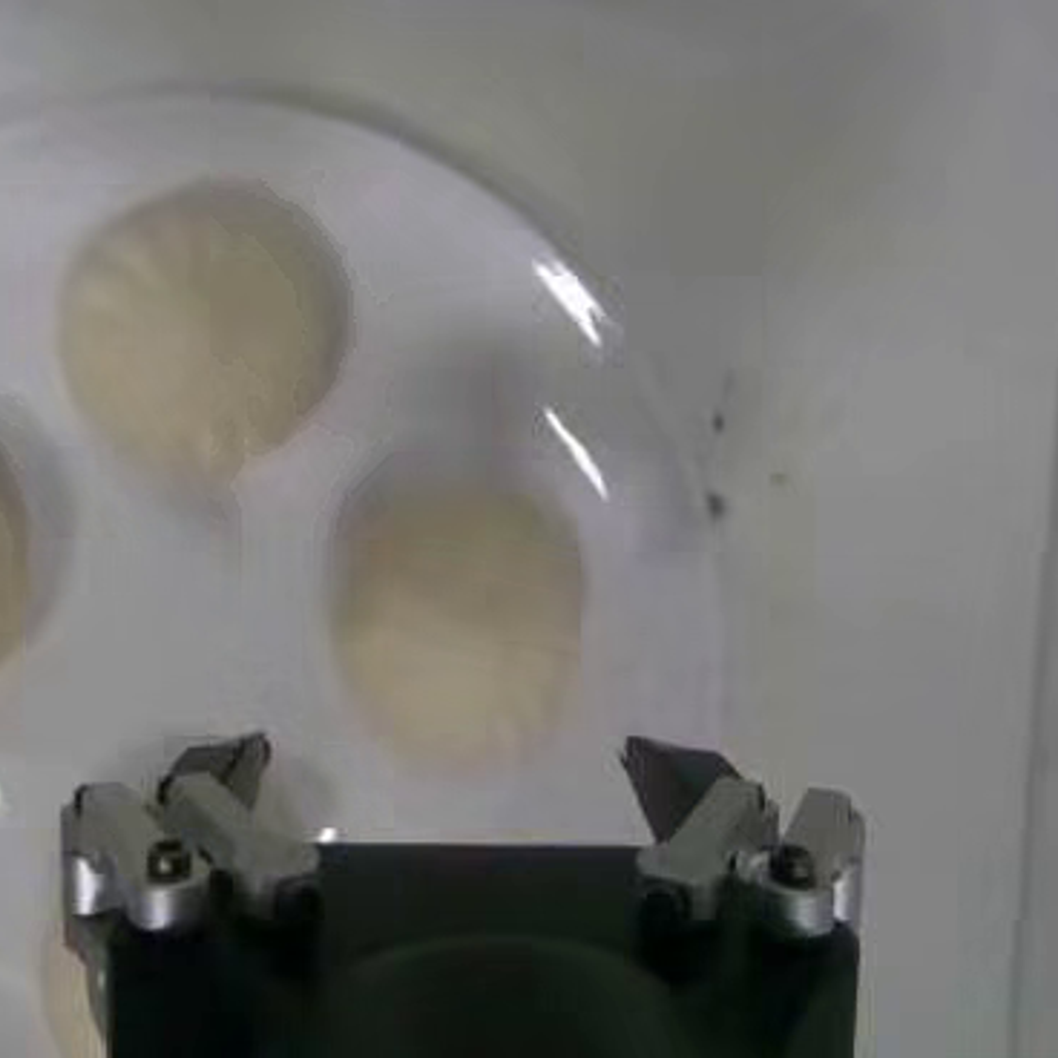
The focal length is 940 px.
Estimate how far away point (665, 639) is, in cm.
31.3
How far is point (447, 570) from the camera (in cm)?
30.5
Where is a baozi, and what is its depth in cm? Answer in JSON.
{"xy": [461, 613], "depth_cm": 30.6}
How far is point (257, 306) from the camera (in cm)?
29.2
